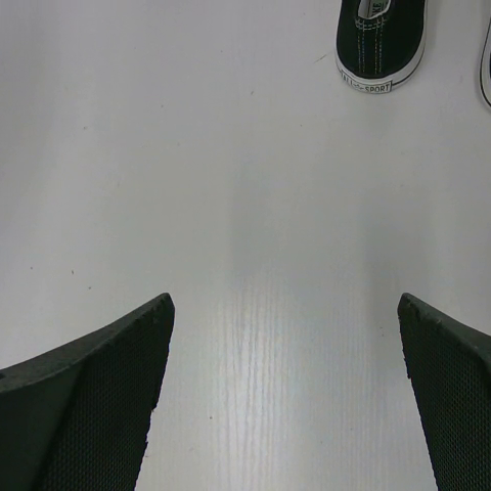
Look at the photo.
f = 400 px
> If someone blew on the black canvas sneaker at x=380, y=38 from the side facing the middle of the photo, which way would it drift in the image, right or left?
right
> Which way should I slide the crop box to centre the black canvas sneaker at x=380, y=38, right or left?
right
